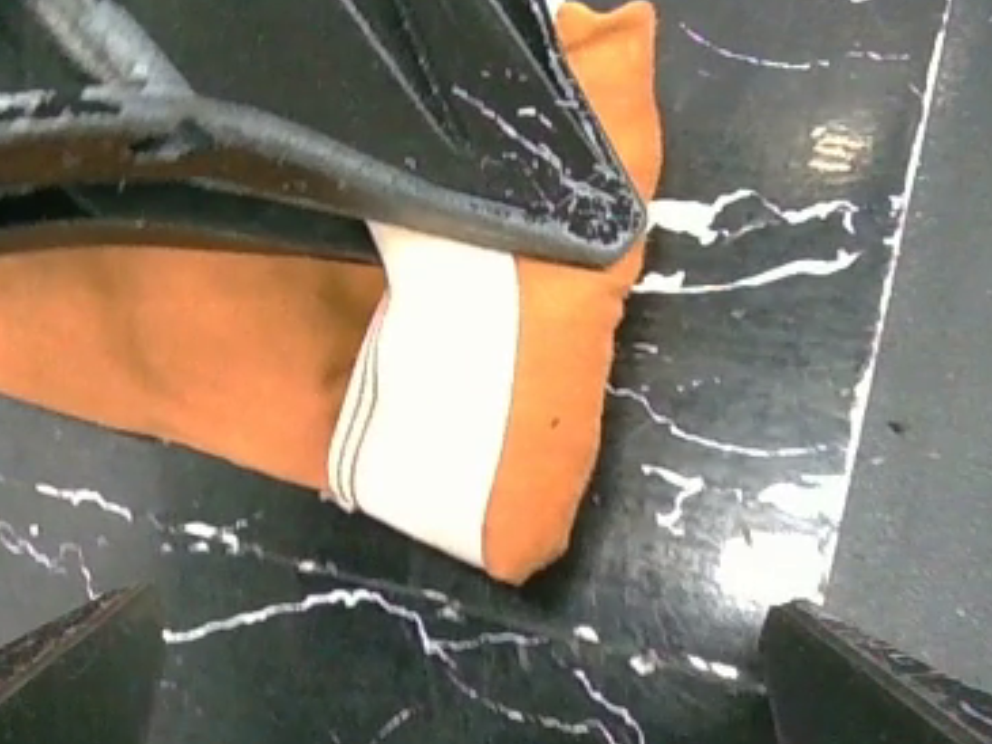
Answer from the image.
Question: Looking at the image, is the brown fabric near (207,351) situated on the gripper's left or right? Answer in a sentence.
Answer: Compared with the jaws, the brown fabric near (207,351) is off to the left.

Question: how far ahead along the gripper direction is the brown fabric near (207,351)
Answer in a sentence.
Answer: Along where the gripper points, the separation between its tips and the brown fabric near (207,351) is 6.4 centimeters.

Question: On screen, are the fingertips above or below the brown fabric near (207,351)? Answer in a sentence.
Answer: The fingertips appear below the brown fabric near (207,351) in the picture.

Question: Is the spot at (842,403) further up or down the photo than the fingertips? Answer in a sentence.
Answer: The spot at (842,403) is further up in the photo.

